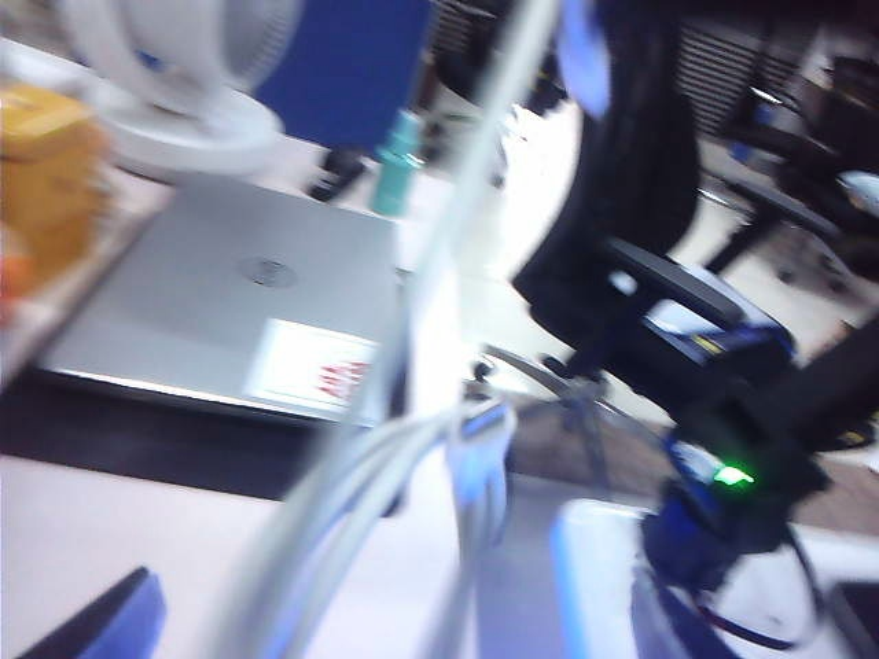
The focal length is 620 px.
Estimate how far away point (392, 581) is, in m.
0.379
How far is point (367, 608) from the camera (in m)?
0.361
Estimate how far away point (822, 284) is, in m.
2.865
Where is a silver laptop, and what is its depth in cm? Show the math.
Pixel: (249, 282)
Opposite edges: (114, 268), (379, 338)
Apparent span = √((379 − 114)² + (338 − 268)²) = 274 px
Actual span ≈ 21.3 cm
Distance from the camera = focal length × actual span / apparent span = 620 × 21.3 / 274 = 48.2 cm
